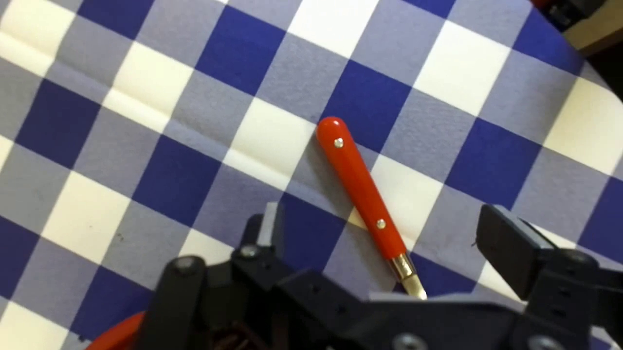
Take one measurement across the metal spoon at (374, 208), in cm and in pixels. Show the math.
Physical span ~ 1.5 cm
Endpoints: (359, 216), (384, 203)
Span in the image = sqrt((384 - 359)**2 + (216 - 203)**2) = 28 px
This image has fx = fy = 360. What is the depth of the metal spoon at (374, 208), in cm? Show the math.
Distance from the camera = focal length * physical span / span in the image = 360 * 1.5 / 28 = 19.3 cm
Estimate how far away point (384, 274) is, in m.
0.205
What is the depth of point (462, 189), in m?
0.204
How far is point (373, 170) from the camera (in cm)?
20.6
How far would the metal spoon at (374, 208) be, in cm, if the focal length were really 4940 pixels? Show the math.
Distance from the camera = focal length * physical span / span in the image = 4940 * 1.5 / 28 = 264.6 cm
